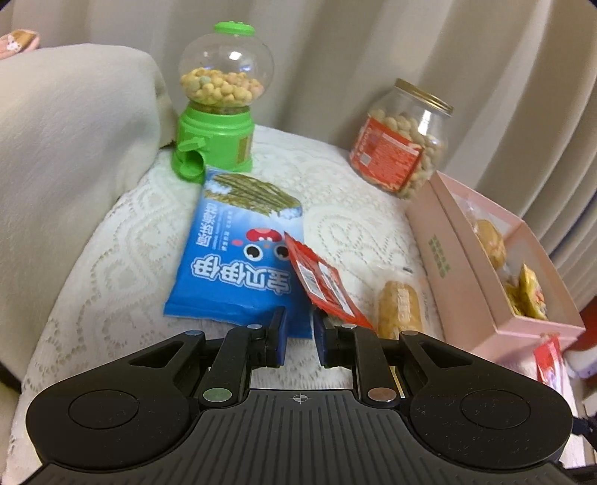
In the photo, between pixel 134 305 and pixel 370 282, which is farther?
pixel 370 282

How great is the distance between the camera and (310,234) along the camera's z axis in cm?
23.9

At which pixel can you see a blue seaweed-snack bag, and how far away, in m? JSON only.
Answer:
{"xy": [231, 261], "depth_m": 0.177}

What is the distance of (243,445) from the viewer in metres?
0.044

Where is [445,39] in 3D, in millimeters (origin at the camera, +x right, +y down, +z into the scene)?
(220, -309, 289)

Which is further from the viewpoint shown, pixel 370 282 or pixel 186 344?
pixel 370 282

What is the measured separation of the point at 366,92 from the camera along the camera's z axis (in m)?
0.340

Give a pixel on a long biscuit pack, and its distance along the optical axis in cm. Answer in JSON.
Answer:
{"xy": [399, 313], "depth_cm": 17.1}

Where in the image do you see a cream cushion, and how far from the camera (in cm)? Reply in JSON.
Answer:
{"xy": [75, 131], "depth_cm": 11.0}

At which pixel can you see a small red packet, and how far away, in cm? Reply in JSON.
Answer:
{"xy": [321, 287], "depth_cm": 14.8}

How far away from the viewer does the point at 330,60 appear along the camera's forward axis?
1.069 feet

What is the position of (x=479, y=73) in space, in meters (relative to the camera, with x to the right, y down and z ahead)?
(0.276, -0.263, 0.299)

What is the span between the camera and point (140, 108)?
6.83 inches

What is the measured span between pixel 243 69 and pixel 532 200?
516mm

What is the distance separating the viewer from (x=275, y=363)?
0.319 feet

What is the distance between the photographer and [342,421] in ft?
0.170

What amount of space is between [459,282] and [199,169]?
247 millimetres

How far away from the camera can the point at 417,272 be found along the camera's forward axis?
25.0 centimetres

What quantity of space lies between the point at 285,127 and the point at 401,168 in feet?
0.643

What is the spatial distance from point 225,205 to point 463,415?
194mm

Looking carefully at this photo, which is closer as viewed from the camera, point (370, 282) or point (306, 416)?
point (306, 416)
